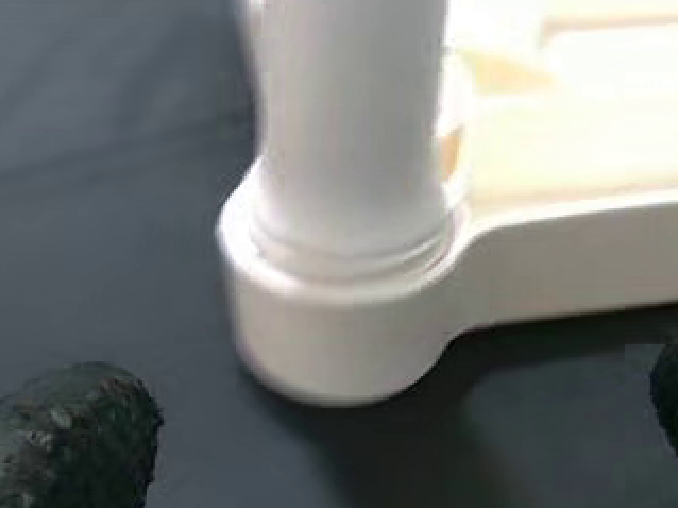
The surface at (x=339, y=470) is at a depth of 20.2 centimeters.
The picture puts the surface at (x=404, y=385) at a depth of 21.6 centimeters.
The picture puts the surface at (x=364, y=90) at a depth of 17.2 centimeters.
